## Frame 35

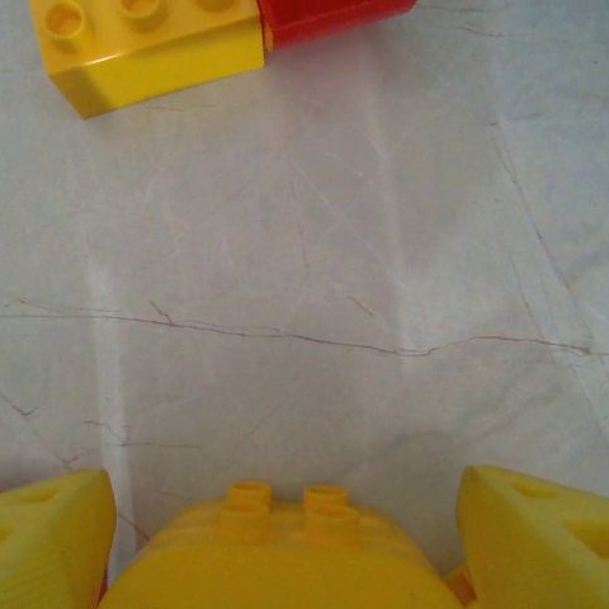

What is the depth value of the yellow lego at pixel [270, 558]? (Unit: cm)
7.1 centimeters
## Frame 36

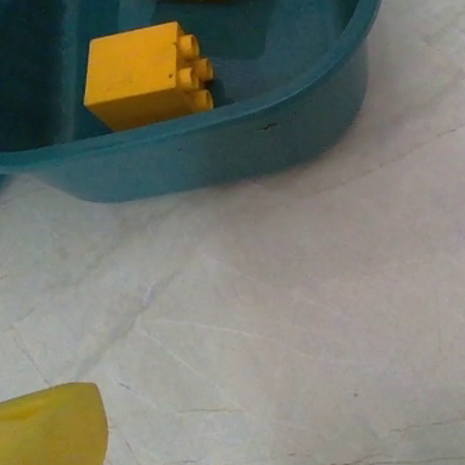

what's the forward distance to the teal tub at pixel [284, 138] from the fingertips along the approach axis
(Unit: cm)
10.9 centimeters
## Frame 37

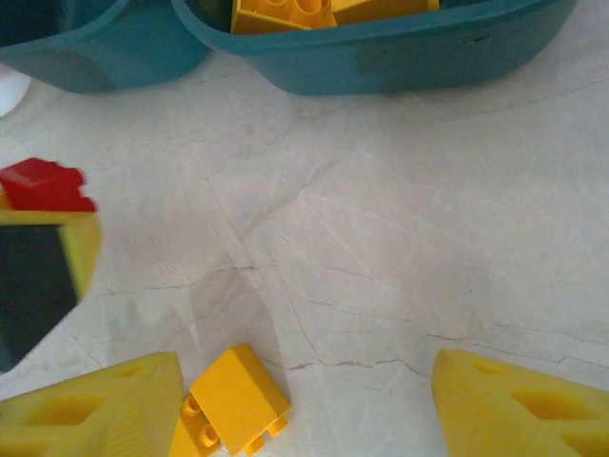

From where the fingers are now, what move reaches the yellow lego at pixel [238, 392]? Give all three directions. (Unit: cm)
3.0 centimeters to the left, 6.9 centimeters down, 5.1 centimeters forward
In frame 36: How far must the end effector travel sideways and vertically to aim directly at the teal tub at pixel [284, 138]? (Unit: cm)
0.9 centimeters to the left, 1.0 centimeters up
